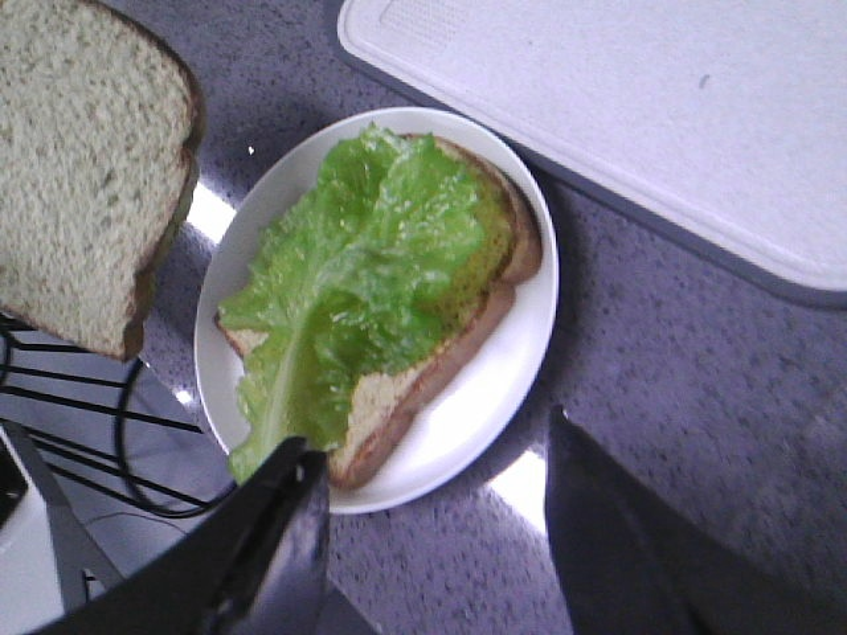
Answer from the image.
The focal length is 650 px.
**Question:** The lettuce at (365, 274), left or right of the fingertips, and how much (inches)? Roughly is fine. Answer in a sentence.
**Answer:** The lateral shift required before the jaws line up with the lettuce at (365, 274) is 1in to the left.

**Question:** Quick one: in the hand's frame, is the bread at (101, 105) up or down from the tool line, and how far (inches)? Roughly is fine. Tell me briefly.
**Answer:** Shift 2in up.

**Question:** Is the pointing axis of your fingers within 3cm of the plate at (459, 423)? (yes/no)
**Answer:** No

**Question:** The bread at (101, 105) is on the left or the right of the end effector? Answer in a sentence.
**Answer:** From the hand's current position, the bread at (101, 105) is to the left.

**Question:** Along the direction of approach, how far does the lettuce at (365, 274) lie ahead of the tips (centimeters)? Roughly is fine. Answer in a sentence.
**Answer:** The along-axis distance from the fingertips to the lettuce at (365, 274) works out to 14cm.

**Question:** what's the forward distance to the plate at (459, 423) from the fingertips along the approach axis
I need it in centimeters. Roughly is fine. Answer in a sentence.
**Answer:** The forward distance from the fingertips along the tool axis to the plate at (459, 423) is 13cm.

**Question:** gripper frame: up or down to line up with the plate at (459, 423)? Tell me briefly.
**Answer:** You'd move down.

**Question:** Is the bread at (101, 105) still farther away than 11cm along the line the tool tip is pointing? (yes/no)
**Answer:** Yes

